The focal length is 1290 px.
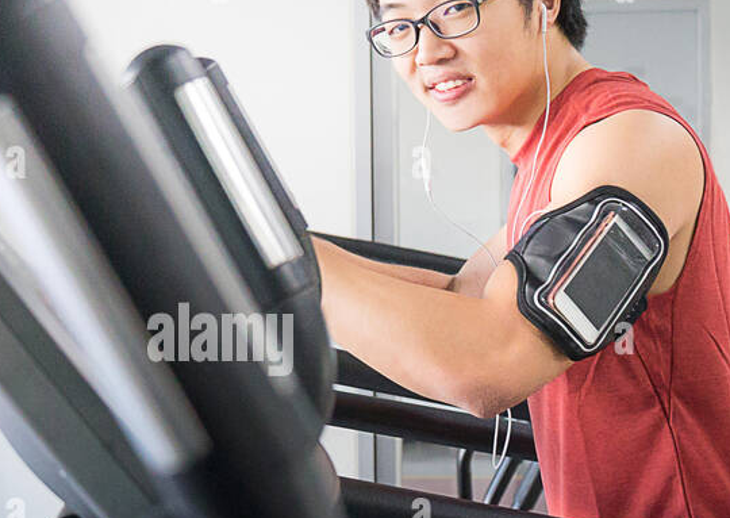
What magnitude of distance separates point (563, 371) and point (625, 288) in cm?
9

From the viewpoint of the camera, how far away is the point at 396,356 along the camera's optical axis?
112 cm

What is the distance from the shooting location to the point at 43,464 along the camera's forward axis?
0.70 m

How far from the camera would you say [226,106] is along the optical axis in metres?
0.57

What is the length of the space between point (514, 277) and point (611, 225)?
3.4 inches

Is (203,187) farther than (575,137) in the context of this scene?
No

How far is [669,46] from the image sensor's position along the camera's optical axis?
6.22m

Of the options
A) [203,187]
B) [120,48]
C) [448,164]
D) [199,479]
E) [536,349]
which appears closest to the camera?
[199,479]

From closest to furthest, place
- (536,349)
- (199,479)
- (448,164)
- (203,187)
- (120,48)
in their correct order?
(199,479) → (203,187) → (536,349) → (120,48) → (448,164)

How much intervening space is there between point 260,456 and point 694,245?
34.2 inches

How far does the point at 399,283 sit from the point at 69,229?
806 mm

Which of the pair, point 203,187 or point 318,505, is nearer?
point 318,505

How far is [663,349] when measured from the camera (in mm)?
1155

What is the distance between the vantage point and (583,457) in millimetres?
1169

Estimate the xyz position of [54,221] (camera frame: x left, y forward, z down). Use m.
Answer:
(0.08, 0.34, -0.01)

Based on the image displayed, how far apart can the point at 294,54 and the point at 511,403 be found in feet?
7.39

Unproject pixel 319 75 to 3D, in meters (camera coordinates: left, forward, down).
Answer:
(0.12, 3.25, -0.45)

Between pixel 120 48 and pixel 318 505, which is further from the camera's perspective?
pixel 120 48

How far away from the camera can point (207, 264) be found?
36 centimetres

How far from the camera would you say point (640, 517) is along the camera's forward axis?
45.3 inches

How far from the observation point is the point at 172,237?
35 centimetres

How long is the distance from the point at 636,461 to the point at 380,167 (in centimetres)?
216

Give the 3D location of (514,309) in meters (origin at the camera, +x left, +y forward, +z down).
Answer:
(-0.12, 1.08, 0.04)
